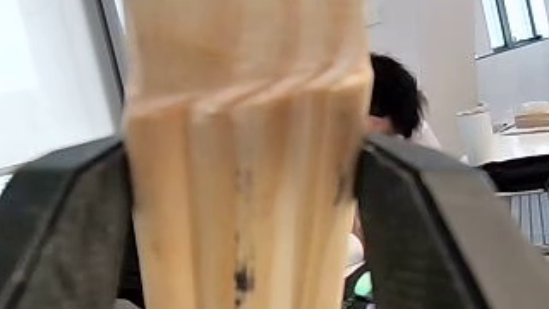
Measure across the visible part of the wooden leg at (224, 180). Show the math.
True size ≈ 4.0 cm
Endpoints: (132, 180), (352, 180)
Size in pixels = 352 - 132 = 220 px
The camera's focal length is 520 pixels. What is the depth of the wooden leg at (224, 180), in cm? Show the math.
Depth = focal length · true size / size in pixels = 520 · 4.0 / 220 = 9.5 cm
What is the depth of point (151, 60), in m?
0.088
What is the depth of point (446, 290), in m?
0.062
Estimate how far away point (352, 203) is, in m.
0.098
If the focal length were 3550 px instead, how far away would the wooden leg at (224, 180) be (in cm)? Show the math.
Depth = focal length · true size / size in pixels = 3550 · 4.0 / 220 = 64.5 cm
